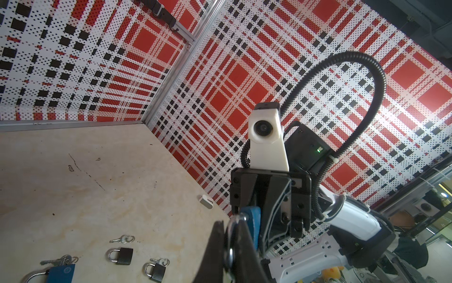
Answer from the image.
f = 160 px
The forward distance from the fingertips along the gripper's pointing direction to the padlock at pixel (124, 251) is 16.8 centimeters.
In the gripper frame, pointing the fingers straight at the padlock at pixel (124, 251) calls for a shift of 24.6 centimeters to the left and 30.4 centimeters down.
